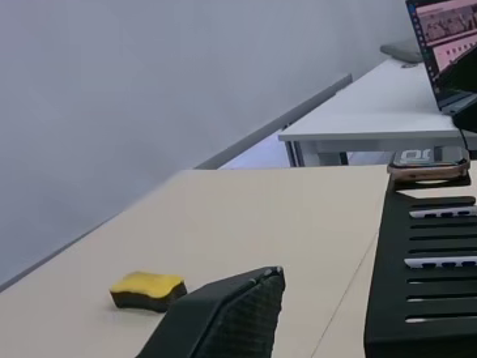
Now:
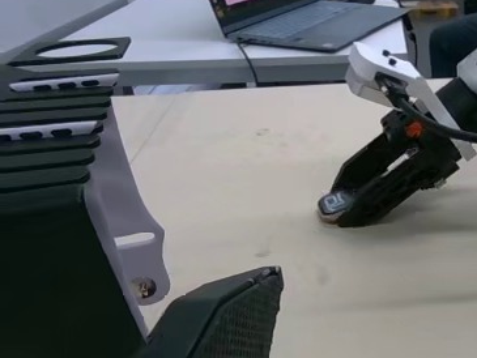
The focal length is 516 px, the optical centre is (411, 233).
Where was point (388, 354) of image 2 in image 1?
out of view
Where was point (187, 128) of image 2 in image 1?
hidden
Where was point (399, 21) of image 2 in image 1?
out of view
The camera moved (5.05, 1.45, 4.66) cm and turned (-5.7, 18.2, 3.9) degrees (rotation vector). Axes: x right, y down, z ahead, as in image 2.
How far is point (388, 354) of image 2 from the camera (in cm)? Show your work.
Match in image 1: out of view, so can't triangulate
Depth: about 29.6 cm
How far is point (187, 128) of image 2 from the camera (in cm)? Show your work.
Match in image 1: hidden, so can't triangulate
Depth: about 57.8 cm
